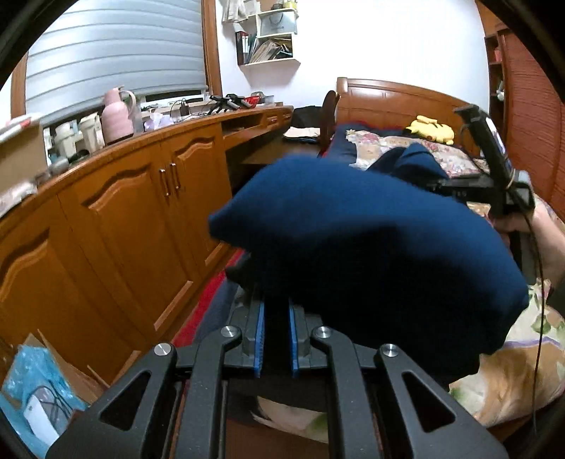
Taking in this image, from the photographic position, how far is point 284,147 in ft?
4.505

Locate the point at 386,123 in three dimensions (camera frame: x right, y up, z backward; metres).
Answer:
(0.907, 0.956, -1.472)

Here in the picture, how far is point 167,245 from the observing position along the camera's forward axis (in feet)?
2.403

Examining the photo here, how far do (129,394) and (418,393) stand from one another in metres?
0.090

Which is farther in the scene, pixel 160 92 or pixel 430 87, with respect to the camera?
pixel 430 87

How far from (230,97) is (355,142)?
903 mm

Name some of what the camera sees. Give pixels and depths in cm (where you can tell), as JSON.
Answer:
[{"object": "wooden cabinets", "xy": [135, 219], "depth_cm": 57.7}, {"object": "bed", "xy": [512, 381]}, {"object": "blue garment", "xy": [370, 247], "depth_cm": 7.9}]

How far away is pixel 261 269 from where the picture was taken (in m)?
0.097

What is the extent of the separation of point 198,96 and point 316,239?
5.272 ft

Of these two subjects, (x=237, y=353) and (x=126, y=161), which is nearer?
(x=237, y=353)

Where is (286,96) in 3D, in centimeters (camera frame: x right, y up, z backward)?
(8.9, 132.4, -174.6)

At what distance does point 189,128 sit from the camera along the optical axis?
0.685 metres

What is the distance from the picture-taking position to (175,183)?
70.7 cm

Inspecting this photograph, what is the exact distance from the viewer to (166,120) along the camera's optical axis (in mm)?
685

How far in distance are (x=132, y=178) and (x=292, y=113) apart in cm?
163.4

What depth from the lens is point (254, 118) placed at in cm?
123.0

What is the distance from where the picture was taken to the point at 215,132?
2.785 feet

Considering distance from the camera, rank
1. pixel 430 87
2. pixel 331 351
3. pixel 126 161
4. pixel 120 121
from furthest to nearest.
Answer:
1. pixel 430 87
2. pixel 120 121
3. pixel 126 161
4. pixel 331 351
